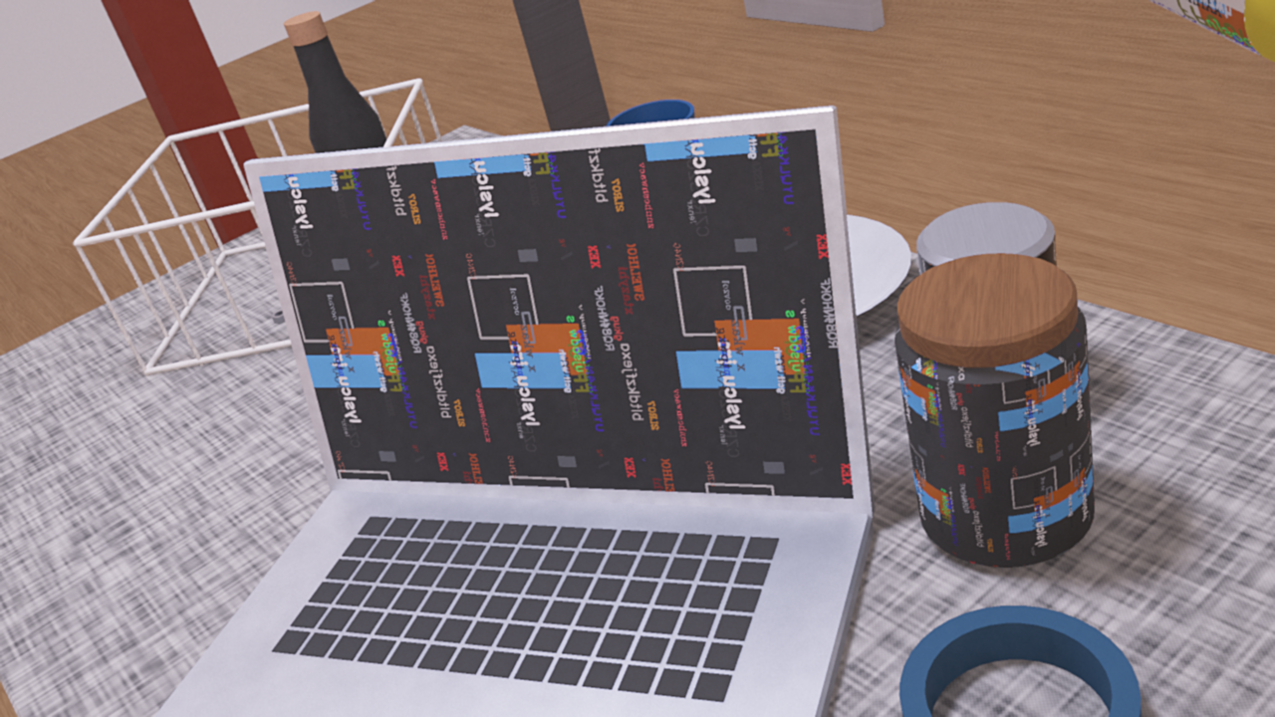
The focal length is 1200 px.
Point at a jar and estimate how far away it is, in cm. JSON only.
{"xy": [997, 407], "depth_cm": 54.2}
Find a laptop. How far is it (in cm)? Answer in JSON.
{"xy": [565, 428], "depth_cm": 69.3}
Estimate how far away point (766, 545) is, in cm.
63.8
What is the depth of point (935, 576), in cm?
60.8
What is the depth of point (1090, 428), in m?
0.58
